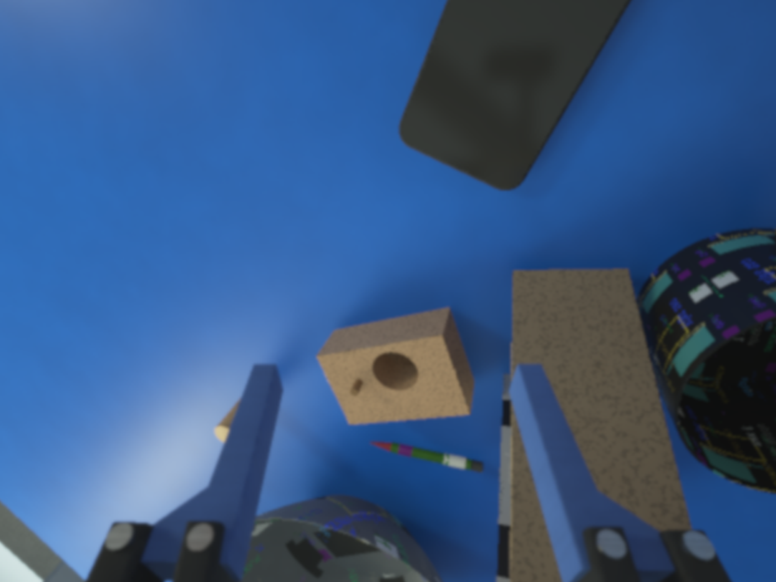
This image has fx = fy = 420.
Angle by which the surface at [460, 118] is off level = 0 deg
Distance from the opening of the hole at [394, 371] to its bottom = 28 millimeters
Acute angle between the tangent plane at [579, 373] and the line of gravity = 20 deg
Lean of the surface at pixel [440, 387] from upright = 90 deg
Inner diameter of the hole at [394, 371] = 30 millimeters
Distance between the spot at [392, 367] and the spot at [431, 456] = 92 millimeters
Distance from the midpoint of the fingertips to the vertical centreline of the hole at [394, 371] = 98 millimeters
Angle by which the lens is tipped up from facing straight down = 30 deg
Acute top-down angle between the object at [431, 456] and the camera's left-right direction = 0 deg
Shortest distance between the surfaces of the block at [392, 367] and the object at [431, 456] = 47 millimeters
